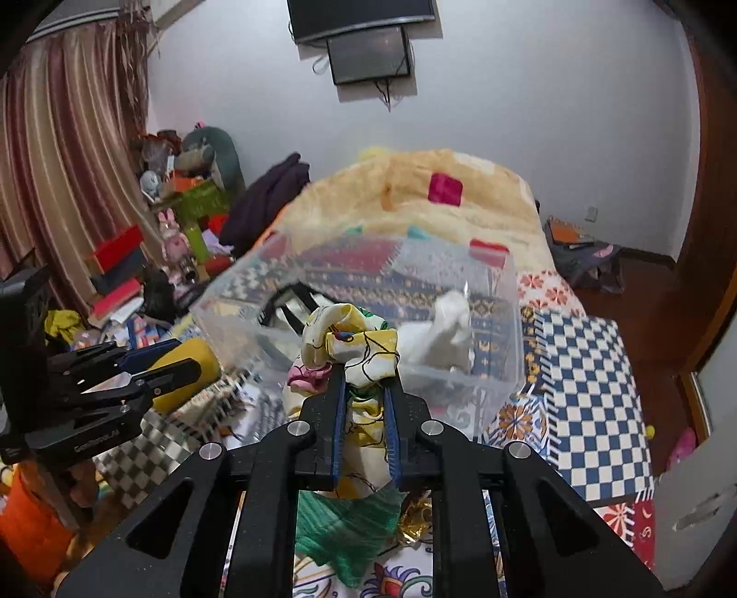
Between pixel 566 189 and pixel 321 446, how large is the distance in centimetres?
174.7

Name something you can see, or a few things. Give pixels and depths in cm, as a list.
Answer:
- white cloth (441, 331): 17.8 cm
- yellow patterned cloth (349, 340): 10.9 cm
- bin (511, 331): 17.7 cm
- green knit cloth (349, 528): 11.1 cm
- patterned bedspread (589, 391): 19.6 cm

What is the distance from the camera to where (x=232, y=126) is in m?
1.439

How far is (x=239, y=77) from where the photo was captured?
47.41 inches

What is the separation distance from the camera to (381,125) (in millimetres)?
1290

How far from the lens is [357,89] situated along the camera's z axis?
3.864ft

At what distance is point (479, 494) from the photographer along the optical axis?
50 millimetres

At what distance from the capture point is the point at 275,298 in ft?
0.885

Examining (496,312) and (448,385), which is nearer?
(448,385)

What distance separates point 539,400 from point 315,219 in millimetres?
669

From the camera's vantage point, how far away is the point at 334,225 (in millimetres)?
689

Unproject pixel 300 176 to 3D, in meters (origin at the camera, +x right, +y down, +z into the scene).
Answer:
(-0.210, -0.458, 0.925)

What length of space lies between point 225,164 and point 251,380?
172.9cm

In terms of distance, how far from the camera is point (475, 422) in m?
0.176

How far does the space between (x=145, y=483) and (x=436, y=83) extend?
1648mm

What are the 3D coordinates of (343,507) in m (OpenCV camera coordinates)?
(-0.008, 0.106, 0.121)

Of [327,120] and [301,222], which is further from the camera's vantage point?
[327,120]
